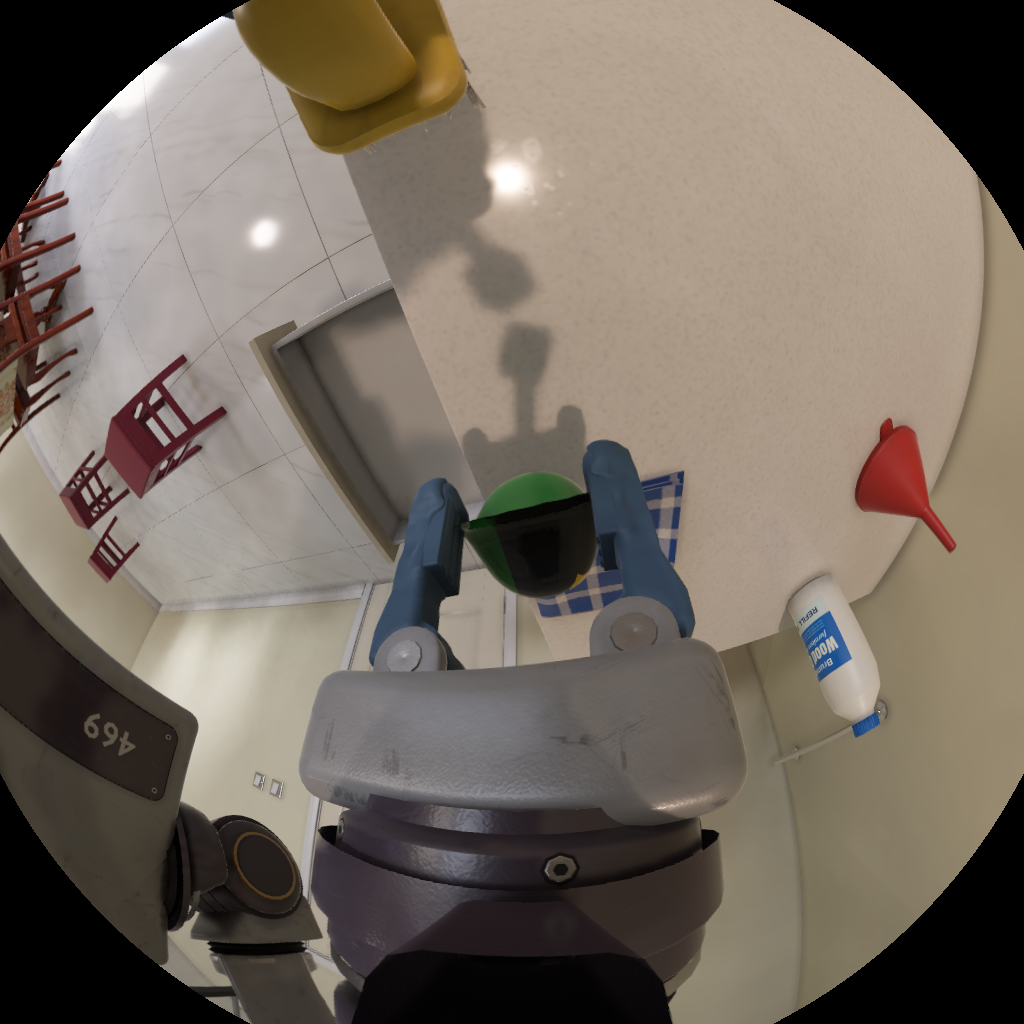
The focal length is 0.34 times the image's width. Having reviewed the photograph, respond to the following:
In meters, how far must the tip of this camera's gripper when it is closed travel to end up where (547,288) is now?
0.120

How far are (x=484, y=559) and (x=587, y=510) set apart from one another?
1.72 inches

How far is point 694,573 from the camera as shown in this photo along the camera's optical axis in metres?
0.320

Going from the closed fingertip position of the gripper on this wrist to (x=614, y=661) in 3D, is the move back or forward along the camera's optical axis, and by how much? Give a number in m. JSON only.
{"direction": "back", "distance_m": 0.078}

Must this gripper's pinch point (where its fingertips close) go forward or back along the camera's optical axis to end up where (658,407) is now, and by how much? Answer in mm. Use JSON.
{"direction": "forward", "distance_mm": 83}

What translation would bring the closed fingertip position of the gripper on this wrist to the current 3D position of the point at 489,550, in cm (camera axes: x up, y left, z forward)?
(-2.4, 1.2, 0.7)

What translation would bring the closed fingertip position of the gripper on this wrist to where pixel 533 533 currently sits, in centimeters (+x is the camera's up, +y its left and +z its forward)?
(-1.7, -0.4, 0.2)

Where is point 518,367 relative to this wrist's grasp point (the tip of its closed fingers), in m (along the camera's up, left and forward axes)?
(0.076, 0.000, 0.070)

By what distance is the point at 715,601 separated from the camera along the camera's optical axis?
0.358m

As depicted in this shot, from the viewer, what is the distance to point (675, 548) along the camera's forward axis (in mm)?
274

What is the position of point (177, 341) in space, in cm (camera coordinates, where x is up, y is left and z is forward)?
(73.5, 144.1, 85.8)

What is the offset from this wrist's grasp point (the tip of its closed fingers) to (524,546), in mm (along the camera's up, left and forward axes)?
(-22, -1, 4)

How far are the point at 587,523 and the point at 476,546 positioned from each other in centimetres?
4.2

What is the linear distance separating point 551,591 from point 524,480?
0.046 metres

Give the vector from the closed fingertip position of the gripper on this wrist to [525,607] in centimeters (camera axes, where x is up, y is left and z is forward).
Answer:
(-42.6, -5.5, 135.0)

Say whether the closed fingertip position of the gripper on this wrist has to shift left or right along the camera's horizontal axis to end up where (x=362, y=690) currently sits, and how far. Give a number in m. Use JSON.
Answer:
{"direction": "left", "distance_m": 0.029}

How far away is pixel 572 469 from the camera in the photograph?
0.789ft

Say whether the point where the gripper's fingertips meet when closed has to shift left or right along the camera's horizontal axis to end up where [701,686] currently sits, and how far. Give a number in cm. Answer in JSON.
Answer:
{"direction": "right", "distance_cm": 2.1}

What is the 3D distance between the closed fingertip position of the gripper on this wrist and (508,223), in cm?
14.1

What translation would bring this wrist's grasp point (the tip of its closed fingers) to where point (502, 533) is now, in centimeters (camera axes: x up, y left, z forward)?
(-1.7, 0.7, 0.3)
